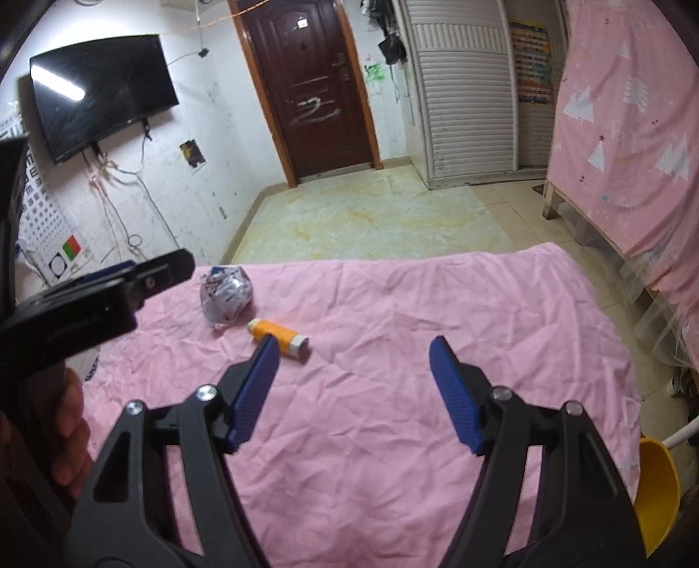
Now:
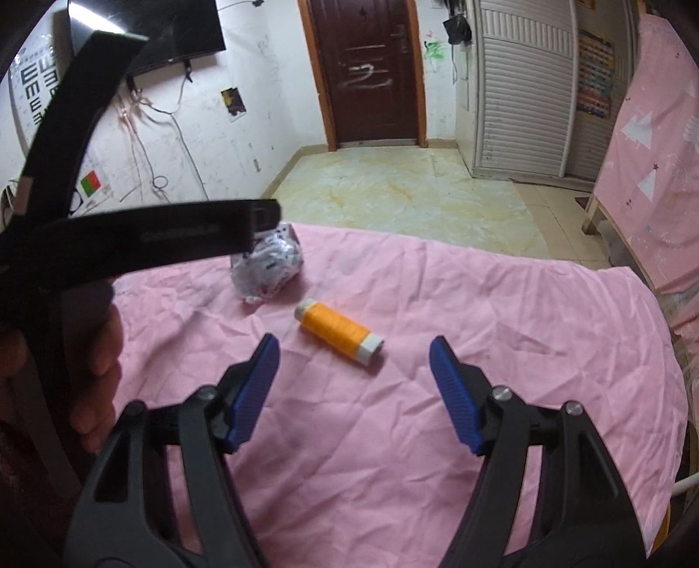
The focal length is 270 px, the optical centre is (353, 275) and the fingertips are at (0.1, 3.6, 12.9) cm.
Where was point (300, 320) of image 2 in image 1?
[252, 335]
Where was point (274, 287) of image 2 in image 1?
[233, 314]
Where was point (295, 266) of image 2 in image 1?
[245, 297]
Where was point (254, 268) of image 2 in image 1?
[218, 302]
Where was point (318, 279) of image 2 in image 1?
[264, 304]
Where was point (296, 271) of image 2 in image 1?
[247, 301]
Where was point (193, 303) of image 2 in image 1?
[178, 336]
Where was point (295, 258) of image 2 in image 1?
[244, 291]
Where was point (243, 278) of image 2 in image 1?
[211, 311]
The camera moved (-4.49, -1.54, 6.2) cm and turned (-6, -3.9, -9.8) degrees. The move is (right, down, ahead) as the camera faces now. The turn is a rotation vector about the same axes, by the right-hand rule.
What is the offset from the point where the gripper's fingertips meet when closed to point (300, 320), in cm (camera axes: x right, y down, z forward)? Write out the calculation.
Match in image 1: (252, 335)
Lens distortion: too large to triangulate
Estimated depth ≈ 16.5 cm
Right of the camera ≈ -3.4 cm
Down from the camera ≈ 2.8 cm
From the fingertips = (right, down, depth) - fingertips = (-3.4, 2.8, 16.5) - (0.1, 3.6, 12.9) = (-3.5, -0.8, 3.6) cm
Would the fingertips close on that exact spot? no
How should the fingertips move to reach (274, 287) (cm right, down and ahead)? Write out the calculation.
Match in image 1: (233, 314)
Lens distortion: too large to triangulate
Estimated depth ≈ 18.7 cm
Right of the camera ≈ -5.7 cm
Down from the camera ≈ 0.9 cm
From the fingertips = (right, down, depth) - fingertips = (-5.7, 0.9, 18.7) - (0.1, 3.6, 12.9) = (-5.8, -2.7, 5.8) cm
Would the fingertips close on that exact spot? no
